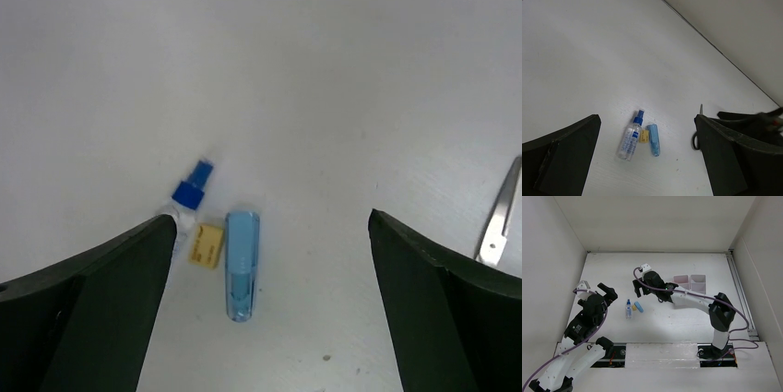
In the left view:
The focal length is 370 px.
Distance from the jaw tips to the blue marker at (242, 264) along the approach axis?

Roughly 4.6cm ahead of the tips.

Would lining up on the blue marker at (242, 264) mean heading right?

No

